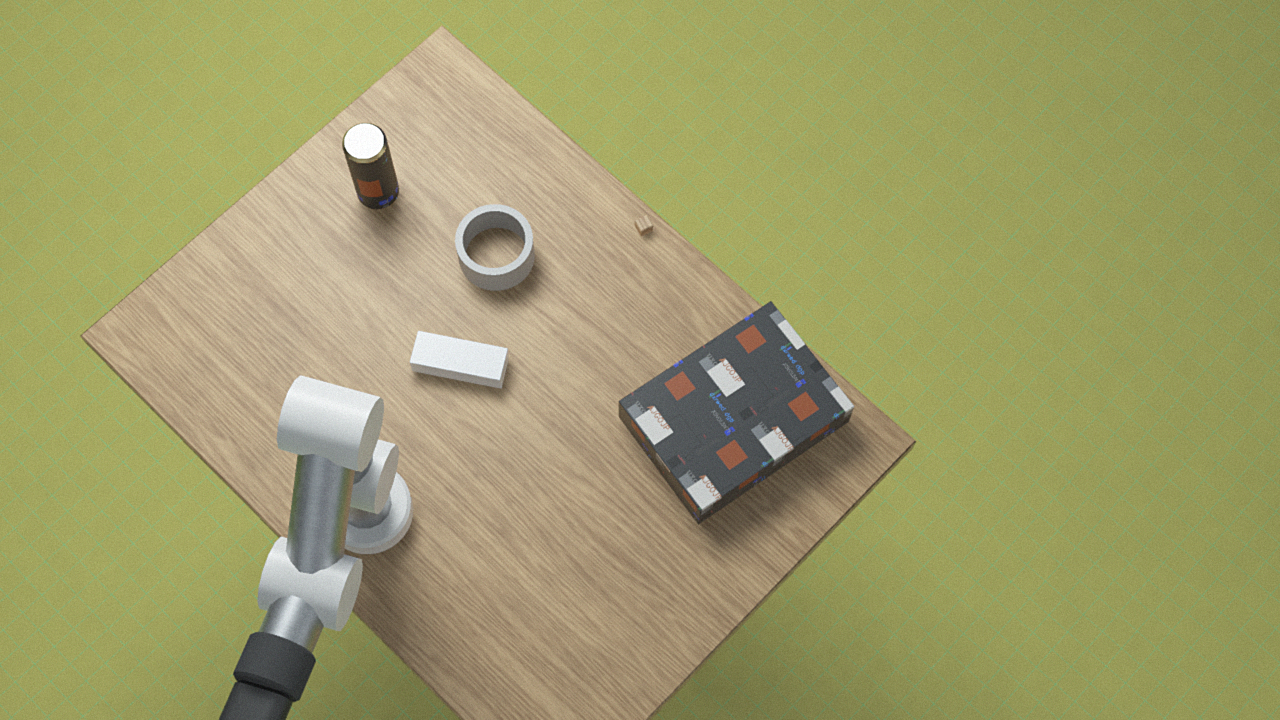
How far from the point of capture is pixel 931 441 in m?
3.055

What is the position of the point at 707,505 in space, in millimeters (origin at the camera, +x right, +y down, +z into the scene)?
(77, 165, 2085)

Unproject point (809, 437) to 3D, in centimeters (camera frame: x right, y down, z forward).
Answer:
(19.5, 8.9, 211.8)

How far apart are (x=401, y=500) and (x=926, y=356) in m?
1.268

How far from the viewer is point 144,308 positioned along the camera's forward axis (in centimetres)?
222.7

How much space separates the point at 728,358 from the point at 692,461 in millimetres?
134

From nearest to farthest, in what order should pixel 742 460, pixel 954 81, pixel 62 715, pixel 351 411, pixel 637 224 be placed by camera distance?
pixel 351 411, pixel 742 460, pixel 637 224, pixel 62 715, pixel 954 81

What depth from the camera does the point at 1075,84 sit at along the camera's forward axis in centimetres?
329.9

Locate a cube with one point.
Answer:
[643, 225]

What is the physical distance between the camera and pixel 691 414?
2.124m

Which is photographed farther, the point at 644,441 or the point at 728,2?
the point at 728,2

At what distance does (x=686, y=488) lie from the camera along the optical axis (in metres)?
2.092

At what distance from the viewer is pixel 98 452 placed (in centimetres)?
303.7

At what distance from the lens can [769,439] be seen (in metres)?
2.113

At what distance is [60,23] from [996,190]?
1706 mm

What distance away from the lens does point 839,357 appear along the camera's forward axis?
3107 millimetres

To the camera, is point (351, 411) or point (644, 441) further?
point (644, 441)

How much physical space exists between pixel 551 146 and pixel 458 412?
36.9 cm
